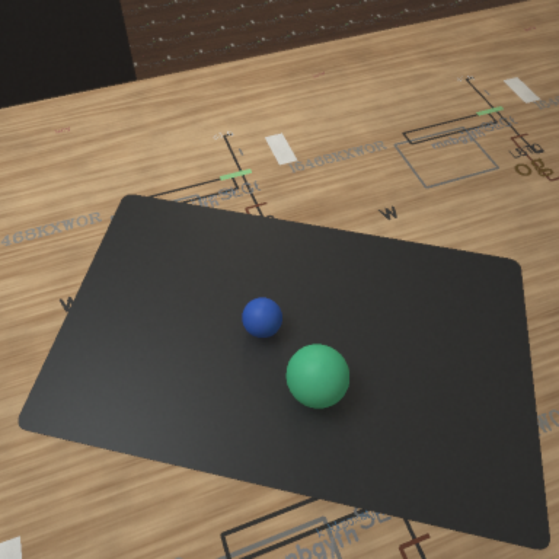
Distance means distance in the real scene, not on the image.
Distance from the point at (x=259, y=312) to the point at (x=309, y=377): 0.082 m
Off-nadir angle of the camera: 33°
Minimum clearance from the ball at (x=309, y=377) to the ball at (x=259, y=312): 0.032 m
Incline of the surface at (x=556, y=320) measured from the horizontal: 0°
